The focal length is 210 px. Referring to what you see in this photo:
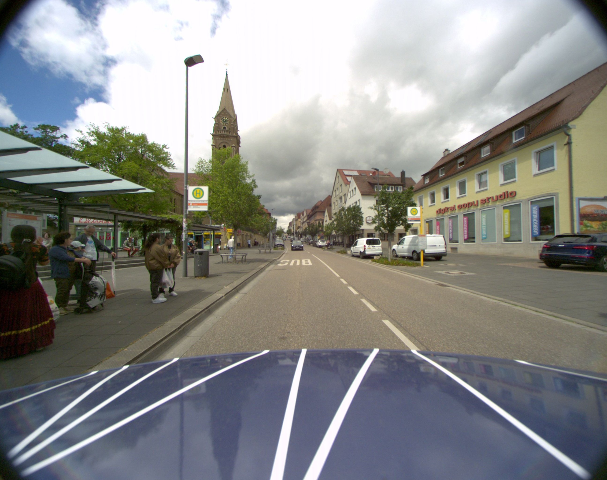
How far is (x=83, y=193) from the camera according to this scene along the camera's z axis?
149 inches

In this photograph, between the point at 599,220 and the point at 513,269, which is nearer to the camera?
the point at 513,269

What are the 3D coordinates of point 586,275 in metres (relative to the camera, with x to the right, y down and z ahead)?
(10.87, 1.29, 8.24)

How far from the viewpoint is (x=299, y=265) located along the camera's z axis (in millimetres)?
14261

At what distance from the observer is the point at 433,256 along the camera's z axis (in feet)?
45.3

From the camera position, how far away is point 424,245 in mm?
11708

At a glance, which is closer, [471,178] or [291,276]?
[291,276]

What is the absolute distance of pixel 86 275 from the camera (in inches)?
162

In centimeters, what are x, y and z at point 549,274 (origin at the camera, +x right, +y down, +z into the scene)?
(1022, 132, 890)

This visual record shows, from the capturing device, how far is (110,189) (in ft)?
12.7

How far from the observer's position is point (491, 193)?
54.4 ft

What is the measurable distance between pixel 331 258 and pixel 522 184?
1406 centimetres

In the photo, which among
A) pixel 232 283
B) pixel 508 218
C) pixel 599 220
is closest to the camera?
pixel 232 283

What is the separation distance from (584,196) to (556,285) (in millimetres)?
9478

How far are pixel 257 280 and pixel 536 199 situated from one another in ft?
59.0

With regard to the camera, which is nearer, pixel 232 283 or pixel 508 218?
pixel 232 283

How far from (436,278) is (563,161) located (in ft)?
38.0

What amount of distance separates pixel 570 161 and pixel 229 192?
795 inches

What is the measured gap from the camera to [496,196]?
53.2 feet

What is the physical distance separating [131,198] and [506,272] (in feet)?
44.8

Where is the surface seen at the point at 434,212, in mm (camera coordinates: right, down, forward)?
(14151, -3256, 23326)

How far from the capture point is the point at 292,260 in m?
17.8

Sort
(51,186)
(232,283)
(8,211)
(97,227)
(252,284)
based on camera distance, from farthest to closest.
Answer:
(97,227)
(8,211)
(252,284)
(232,283)
(51,186)
